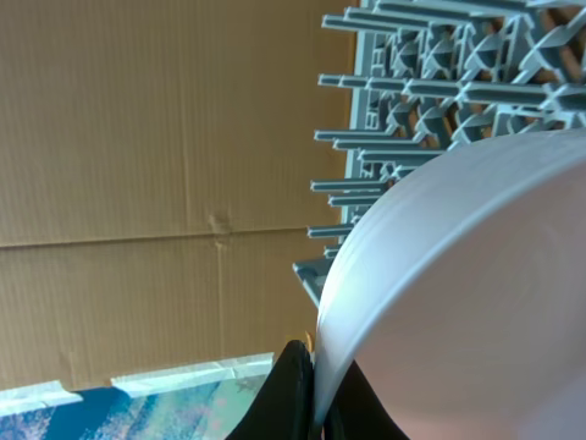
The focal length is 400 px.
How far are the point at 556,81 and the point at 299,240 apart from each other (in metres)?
0.392

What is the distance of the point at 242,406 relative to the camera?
636 mm

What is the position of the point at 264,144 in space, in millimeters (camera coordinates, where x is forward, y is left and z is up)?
(517, 37, 97)

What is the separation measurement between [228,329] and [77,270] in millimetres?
217

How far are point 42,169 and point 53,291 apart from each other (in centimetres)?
15.2

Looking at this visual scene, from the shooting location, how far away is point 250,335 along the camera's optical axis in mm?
599

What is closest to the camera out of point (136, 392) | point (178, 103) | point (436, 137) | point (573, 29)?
point (573, 29)

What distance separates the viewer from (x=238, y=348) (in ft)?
1.969

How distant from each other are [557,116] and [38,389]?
643 millimetres

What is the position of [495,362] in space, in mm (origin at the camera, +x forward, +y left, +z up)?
(140, -73, -52)

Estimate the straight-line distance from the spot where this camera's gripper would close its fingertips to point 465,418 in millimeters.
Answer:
87

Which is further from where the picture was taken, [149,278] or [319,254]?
[319,254]

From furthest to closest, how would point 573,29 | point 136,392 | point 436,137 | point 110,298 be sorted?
point 136,392 → point 110,298 → point 436,137 → point 573,29

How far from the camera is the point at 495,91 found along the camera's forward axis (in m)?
0.193

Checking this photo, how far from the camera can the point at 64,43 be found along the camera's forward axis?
0.429m

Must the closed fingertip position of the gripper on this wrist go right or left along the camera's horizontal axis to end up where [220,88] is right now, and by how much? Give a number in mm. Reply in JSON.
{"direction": "left", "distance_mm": 90}

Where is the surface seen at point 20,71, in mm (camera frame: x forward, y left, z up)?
(425, 287, 156)

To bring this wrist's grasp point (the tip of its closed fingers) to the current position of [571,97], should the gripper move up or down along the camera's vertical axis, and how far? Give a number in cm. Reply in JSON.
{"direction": "up", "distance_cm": 8.0}

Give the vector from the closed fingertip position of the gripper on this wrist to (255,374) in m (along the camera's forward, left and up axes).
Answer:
(0.528, 0.060, -0.208)

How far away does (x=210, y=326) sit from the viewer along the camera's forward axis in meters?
0.576

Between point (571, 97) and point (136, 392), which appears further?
point (136, 392)

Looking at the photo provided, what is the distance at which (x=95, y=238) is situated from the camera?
495mm

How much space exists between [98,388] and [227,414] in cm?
19.9

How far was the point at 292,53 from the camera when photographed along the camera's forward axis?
1.620ft

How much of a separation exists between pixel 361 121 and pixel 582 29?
0.259 meters

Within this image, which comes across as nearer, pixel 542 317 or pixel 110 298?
pixel 542 317

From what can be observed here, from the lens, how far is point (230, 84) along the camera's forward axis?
19.11 inches
